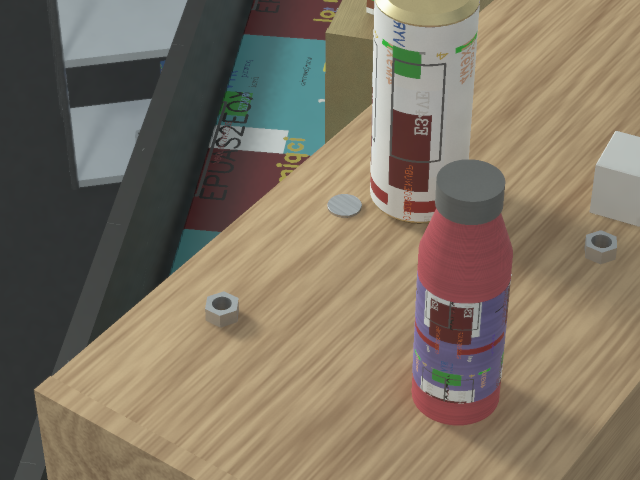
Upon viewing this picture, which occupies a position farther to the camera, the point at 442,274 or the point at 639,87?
the point at 639,87

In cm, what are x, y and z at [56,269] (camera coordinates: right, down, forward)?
(-42.3, 4.7, 272.7)

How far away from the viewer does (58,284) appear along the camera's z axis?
8.856 ft

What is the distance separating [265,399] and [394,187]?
0.495ft

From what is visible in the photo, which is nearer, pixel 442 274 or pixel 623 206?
pixel 442 274

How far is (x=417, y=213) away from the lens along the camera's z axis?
0.913 m

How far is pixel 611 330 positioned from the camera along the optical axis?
33.81 inches

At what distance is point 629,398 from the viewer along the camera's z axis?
82.8 cm

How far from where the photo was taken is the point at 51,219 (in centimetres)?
282.3

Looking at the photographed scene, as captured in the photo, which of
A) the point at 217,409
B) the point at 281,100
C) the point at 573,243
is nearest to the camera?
the point at 217,409

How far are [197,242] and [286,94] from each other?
0.875 feet

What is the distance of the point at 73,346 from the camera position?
4.564ft

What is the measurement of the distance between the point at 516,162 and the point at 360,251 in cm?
11.9

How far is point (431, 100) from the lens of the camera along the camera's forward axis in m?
0.866

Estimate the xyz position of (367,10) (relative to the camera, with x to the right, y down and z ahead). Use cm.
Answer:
(3.6, -17.2, 127.2)

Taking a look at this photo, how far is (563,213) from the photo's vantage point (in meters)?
0.930

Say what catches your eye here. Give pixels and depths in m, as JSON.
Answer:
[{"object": "nut", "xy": [598, 242], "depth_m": 0.907}, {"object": "coin", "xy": [344, 206], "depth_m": 0.932}]

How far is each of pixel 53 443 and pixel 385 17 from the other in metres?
0.269
